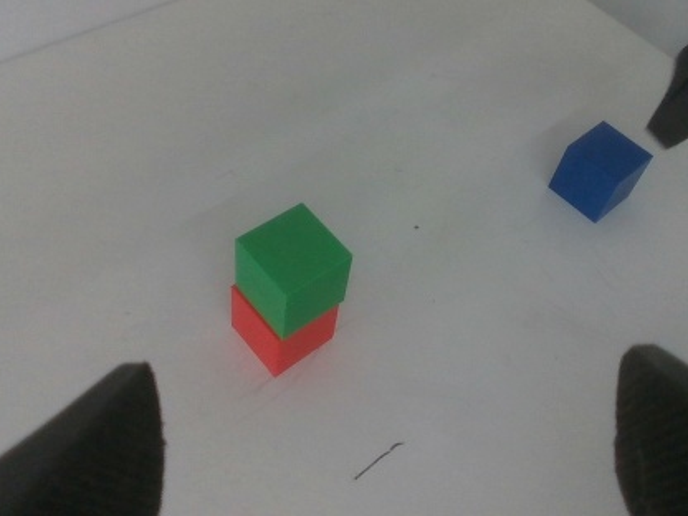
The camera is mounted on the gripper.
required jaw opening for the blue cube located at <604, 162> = 6 cm.
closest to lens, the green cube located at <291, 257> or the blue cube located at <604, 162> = The green cube.
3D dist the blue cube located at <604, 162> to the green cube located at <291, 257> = 27 cm.
